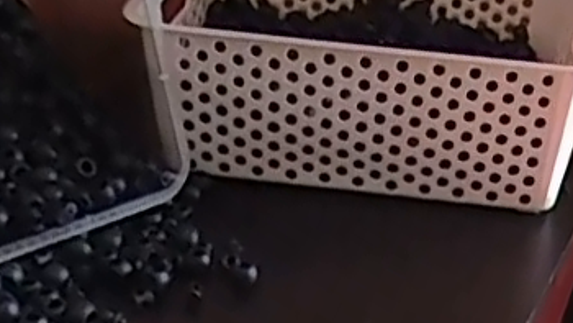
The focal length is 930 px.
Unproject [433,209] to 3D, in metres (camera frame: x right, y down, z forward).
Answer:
(0.100, 0.032, 0.630)

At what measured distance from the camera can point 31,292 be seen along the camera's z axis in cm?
51.6

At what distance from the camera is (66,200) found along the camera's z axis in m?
0.56

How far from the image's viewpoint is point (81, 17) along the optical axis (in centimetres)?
69.9

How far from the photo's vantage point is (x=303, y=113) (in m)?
0.59

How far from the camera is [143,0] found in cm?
56.6

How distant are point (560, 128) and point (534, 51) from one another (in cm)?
16.0

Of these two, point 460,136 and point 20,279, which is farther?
point 460,136

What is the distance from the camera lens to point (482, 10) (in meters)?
0.73

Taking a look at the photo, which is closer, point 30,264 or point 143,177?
point 30,264

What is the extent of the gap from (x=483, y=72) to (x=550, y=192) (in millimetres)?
108

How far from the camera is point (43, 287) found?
0.52 m

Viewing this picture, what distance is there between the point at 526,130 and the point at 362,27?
18.4 cm

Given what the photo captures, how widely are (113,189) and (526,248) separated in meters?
0.28

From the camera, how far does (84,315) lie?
1.642 feet

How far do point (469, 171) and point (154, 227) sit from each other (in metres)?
0.20

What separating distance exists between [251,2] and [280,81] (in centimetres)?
19.2

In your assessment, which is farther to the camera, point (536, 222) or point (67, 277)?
point (536, 222)

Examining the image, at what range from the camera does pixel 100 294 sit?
521 mm

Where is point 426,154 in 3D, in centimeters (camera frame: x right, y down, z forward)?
(9.0, -0.4, 59.5)

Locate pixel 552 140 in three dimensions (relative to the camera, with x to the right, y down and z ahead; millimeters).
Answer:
(169, -14, 581)
